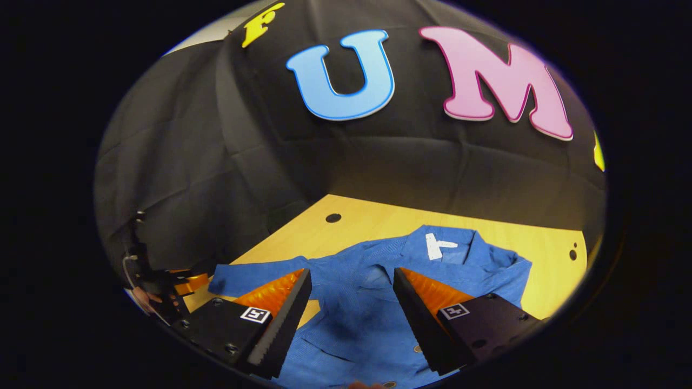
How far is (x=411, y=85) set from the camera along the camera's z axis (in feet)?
0.973

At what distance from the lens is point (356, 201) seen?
0.627m

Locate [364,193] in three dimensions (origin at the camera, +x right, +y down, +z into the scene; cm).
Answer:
(6.2, -2.1, 61.1)

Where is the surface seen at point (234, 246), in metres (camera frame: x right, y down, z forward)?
(-0.557, 0.265, 0.700)

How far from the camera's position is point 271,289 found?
9.9 cm

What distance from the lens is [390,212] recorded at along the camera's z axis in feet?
1.763

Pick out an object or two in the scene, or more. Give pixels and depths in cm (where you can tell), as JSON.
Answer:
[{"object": "garment", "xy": [378, 281], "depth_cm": 31.4}, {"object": "yellow wooden table", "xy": [546, 254]}]

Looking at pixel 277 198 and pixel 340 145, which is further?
pixel 277 198

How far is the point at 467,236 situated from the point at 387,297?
26.2 centimetres

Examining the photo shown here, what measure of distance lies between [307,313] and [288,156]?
0.614 metres

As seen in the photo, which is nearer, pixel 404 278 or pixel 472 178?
pixel 404 278

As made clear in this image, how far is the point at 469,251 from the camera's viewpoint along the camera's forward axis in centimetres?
31.2

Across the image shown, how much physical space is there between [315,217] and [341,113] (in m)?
0.385

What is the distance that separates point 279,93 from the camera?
463 mm

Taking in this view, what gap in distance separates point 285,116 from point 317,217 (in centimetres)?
42.4

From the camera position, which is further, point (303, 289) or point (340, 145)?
point (340, 145)

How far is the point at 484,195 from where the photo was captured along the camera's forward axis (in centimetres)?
36.0

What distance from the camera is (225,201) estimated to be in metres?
0.628
